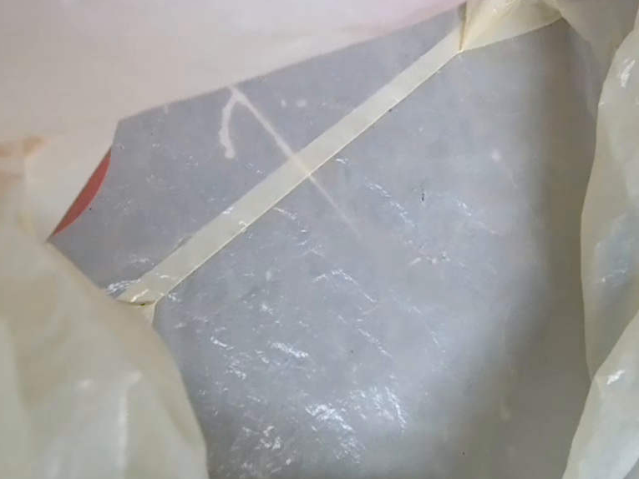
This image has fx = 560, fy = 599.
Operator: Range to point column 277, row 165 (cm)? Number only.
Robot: 19.1
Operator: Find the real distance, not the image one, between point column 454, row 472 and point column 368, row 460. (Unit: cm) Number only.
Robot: 3.4
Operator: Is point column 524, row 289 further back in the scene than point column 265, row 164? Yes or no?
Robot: yes
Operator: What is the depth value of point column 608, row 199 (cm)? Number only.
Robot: 21.4
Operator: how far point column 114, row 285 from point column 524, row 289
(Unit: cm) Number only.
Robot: 15.8
